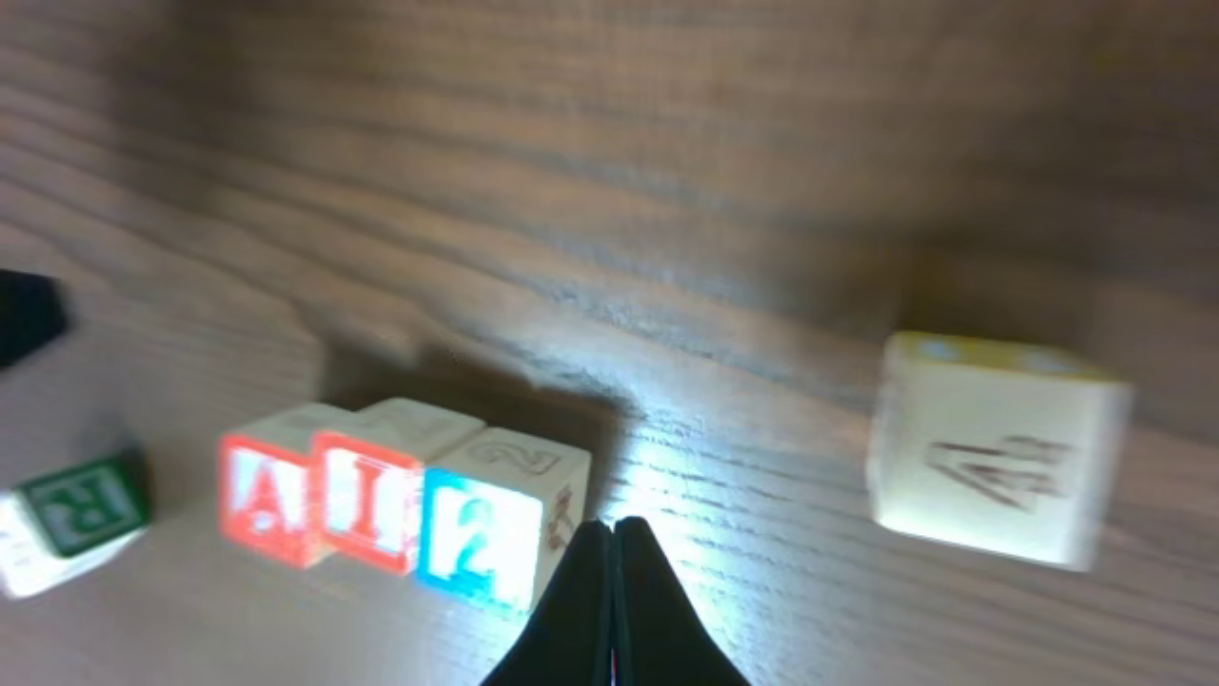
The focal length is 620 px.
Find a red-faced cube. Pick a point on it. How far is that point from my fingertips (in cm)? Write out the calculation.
Where the fingertips would meet: at (602, 567), depth ≈ 9.5 cm
Red-faced cube: at (374, 450), depth ≈ 13.9 cm
Forward = object depth − fingertip depth = 13.9 − 9.5 = 4.4 cm
Right of the fingertips ≈ -5.2 cm
Down from the fingertips ≈ -1.0 cm
Distance = √(forward² + right² + down²) = √(4.4² + (-5.2)² + (-1.0)²) = 6.9 cm
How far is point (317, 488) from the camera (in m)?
0.15
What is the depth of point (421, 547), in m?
0.14
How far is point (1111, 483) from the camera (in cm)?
11.8
